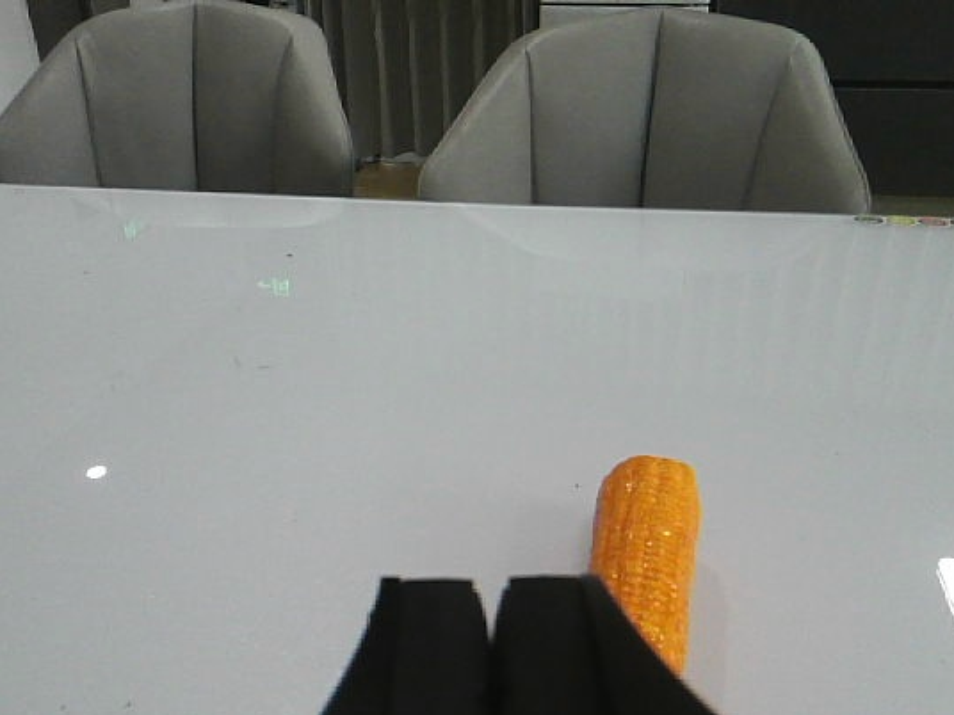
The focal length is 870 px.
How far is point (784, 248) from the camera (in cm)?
75.8
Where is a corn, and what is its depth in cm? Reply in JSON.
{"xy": [646, 550], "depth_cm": 33.6}
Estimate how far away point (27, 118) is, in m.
1.120
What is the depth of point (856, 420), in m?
0.496
